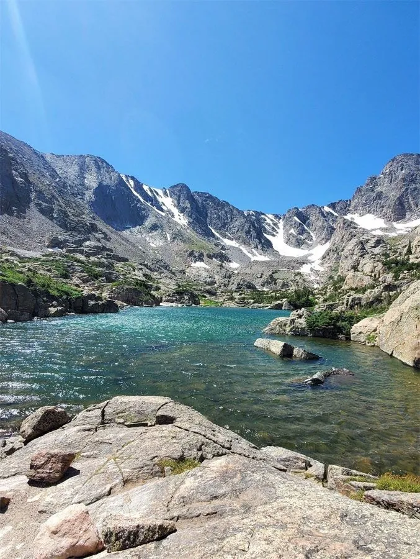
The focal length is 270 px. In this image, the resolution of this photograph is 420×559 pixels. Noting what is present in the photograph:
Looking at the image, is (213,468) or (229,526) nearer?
(229,526)

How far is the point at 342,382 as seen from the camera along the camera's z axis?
2133cm

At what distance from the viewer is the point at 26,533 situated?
5.32 meters

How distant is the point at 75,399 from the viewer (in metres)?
16.1

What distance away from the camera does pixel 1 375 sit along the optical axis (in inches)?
768

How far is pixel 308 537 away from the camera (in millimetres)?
4453

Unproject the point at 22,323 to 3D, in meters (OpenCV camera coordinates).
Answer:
(-31.54, 7.44, 46.03)

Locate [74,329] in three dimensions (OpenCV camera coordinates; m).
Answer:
(-21.31, 7.83, 43.03)

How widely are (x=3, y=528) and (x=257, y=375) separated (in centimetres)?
1919

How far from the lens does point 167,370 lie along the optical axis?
22.9 m

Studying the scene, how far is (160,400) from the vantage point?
11242 millimetres

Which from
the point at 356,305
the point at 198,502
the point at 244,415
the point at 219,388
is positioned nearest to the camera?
the point at 198,502

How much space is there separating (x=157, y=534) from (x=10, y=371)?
21.4 meters

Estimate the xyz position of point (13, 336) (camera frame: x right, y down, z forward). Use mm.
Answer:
(-24442, 7055, 34094)

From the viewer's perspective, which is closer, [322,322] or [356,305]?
[322,322]

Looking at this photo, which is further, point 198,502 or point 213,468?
point 213,468

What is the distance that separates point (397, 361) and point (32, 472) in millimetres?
31309

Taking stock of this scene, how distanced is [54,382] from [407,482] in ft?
63.7

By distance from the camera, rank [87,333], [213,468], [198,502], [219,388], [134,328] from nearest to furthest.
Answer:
[198,502], [213,468], [219,388], [87,333], [134,328]

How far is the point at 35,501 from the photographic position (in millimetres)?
6242

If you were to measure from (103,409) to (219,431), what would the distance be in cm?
472

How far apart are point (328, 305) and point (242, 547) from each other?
3116 inches

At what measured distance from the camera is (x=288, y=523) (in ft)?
16.0
